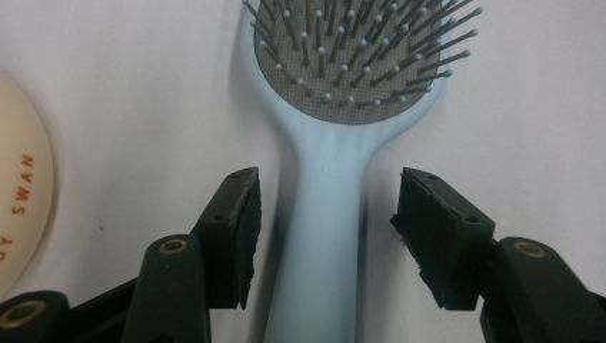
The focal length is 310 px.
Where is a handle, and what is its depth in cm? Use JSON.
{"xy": [312, 315], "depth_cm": 8.5}
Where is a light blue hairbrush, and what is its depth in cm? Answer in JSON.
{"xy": [346, 59], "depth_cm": 8.6}
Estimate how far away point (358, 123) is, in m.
0.097
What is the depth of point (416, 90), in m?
0.098
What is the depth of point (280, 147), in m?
0.116
